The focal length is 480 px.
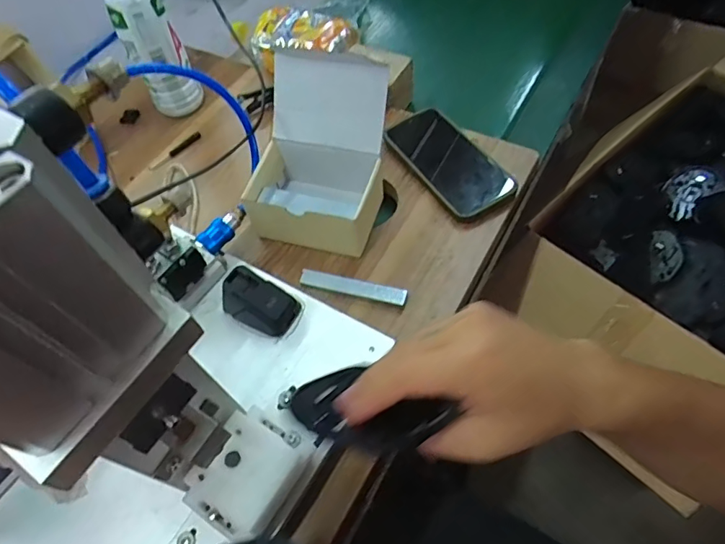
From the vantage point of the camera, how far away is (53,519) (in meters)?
0.378

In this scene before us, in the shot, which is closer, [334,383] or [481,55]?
[334,383]

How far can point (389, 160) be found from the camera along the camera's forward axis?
0.561 m

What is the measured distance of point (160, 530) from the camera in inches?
13.96

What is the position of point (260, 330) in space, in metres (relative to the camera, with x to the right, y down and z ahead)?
(-0.092, 0.052, 0.438)

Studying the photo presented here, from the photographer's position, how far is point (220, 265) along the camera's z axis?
465 millimetres

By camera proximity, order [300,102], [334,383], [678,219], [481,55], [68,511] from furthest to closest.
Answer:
[481,55] → [678,219] → [300,102] → [68,511] → [334,383]

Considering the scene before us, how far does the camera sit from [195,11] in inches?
33.20

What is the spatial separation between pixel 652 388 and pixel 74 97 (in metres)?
0.320

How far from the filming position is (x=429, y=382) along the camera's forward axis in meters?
0.266

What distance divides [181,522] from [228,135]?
1.473 feet

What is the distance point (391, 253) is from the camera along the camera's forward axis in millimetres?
495

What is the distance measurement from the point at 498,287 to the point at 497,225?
248 mm

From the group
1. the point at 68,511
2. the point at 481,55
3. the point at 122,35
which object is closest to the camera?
the point at 68,511

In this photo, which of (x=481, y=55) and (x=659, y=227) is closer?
(x=659, y=227)

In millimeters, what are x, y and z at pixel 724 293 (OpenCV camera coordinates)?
(470, 28, 629)

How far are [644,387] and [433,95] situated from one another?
1013 millimetres

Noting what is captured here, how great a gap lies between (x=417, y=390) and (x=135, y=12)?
531 millimetres

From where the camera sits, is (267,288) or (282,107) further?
(282,107)

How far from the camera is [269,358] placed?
1.409 ft

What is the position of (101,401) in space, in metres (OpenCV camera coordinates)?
(-0.090, 0.045, 0.168)

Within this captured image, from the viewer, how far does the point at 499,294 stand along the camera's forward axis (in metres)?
0.738
